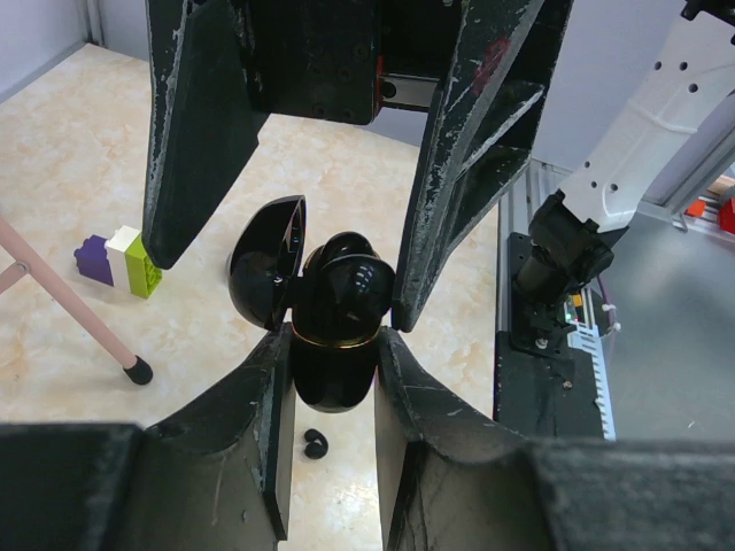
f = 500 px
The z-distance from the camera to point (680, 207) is 842 millimetres.
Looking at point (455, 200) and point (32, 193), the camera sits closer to point (455, 200).
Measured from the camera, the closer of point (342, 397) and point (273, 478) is point (273, 478).
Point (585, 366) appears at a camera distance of 584 millimetres.
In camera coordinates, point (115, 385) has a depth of 434 millimetres.
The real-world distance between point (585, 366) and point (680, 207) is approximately 427 millimetres.
